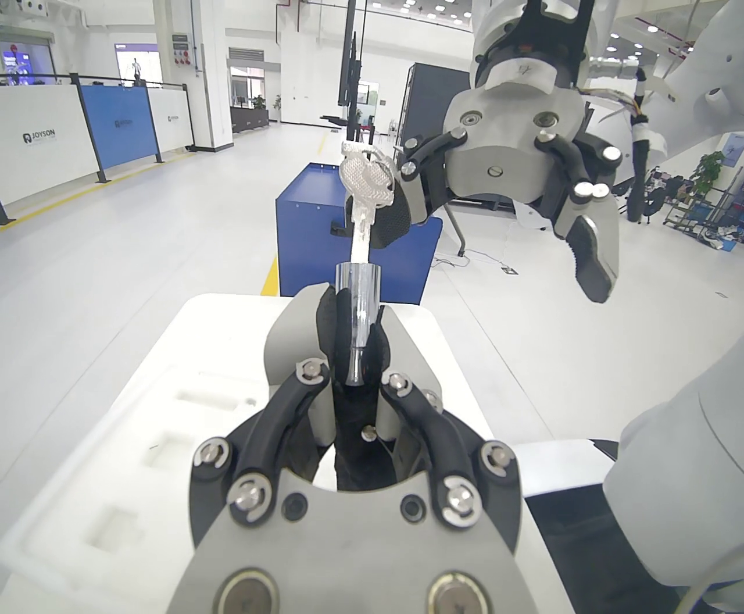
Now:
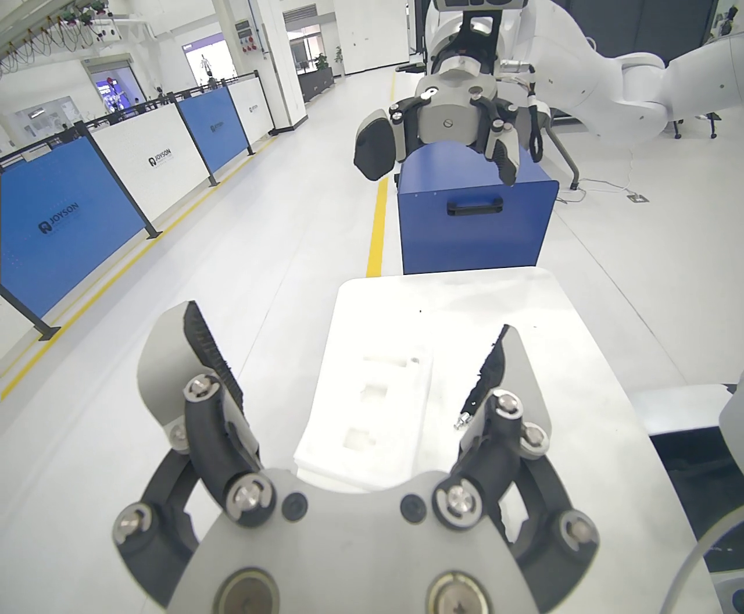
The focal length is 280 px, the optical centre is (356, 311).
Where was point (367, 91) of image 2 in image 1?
[297, 139]
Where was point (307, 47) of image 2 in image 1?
[249, 87]
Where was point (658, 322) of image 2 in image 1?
[525, 377]
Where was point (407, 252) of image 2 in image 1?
[283, 271]
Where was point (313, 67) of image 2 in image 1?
[250, 105]
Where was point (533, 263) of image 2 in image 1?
[417, 302]
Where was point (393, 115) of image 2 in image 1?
moved
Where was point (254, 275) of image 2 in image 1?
[116, 286]
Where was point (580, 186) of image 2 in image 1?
[466, 255]
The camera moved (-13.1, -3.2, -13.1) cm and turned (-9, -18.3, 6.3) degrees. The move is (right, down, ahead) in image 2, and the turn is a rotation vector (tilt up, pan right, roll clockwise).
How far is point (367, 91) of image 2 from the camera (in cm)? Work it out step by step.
Match in image 1: (297, 139)
Lens distortion: too large to triangulate
Estimated depth: about 565.8 cm
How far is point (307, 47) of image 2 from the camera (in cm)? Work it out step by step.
Match in image 1: (249, 87)
Lens distortion: too large to triangulate
Estimated depth: about 603.4 cm
